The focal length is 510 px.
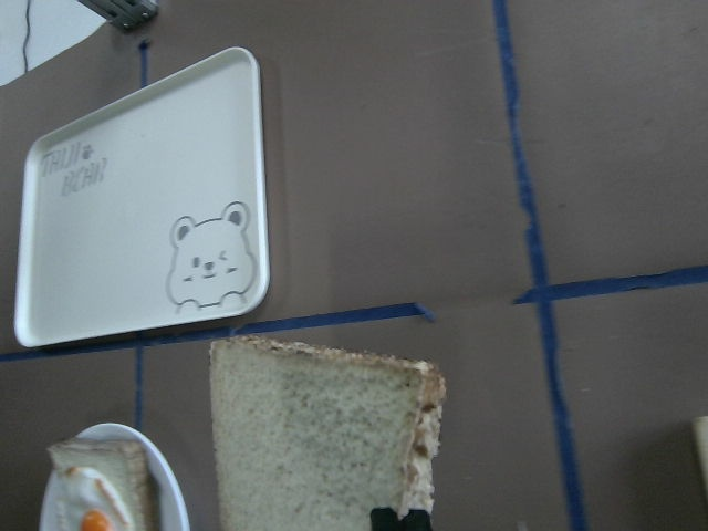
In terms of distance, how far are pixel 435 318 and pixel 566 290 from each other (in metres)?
0.092

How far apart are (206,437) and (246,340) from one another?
0.307m

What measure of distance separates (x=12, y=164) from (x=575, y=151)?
0.717m

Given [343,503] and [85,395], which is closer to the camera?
[343,503]

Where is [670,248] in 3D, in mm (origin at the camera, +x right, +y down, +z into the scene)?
(193, -10, 313)

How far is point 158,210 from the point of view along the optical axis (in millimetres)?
538

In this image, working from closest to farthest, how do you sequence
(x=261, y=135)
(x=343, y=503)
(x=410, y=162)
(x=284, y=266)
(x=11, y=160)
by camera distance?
1. (x=343, y=503)
2. (x=410, y=162)
3. (x=284, y=266)
4. (x=261, y=135)
5. (x=11, y=160)

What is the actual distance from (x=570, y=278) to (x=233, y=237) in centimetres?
29.4

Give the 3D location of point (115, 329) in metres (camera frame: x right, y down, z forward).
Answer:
(-0.249, 0.068, 0.532)

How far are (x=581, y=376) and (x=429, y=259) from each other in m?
0.130

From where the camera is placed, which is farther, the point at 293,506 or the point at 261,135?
the point at 261,135

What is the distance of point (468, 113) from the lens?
0.392 m

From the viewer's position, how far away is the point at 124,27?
0.623 m

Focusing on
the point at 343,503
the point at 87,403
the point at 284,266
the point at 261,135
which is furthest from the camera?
the point at 87,403

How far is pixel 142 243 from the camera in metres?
0.540

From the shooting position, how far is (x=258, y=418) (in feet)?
0.587

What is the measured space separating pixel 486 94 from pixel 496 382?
21.3 centimetres

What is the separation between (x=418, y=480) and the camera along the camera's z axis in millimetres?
150

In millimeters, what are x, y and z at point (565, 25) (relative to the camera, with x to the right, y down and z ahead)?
(152, -172, 368)

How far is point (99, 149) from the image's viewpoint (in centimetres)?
60.9

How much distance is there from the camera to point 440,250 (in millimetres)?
383

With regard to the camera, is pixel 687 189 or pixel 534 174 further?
pixel 534 174

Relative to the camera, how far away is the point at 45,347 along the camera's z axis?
0.590 m
